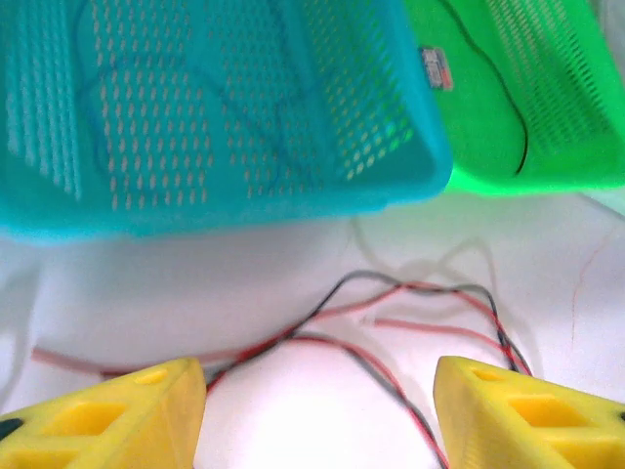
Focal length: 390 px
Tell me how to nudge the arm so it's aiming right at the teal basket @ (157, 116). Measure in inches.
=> left by 4.9 / up by 1.0
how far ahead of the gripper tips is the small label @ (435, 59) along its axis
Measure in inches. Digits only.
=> 16.1
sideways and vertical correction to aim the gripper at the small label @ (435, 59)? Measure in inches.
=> right by 5.3 / up by 2.5
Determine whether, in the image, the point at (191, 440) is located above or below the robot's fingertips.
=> below
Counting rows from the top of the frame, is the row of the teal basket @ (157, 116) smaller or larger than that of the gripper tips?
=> smaller
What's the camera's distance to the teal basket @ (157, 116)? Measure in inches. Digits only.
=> 11.8
